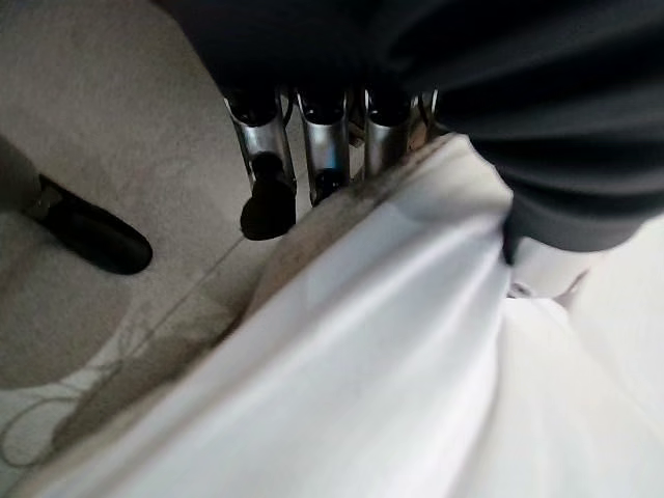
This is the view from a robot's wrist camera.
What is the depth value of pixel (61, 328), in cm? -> Depth: 50.5 cm.
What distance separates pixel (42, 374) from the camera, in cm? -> 49.0 cm.
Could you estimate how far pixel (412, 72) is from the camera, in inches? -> Depth: 2.6 in.
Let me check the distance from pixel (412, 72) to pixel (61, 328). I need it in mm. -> roughly 640 mm
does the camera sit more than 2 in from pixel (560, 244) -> Yes
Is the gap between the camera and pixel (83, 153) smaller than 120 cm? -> Yes
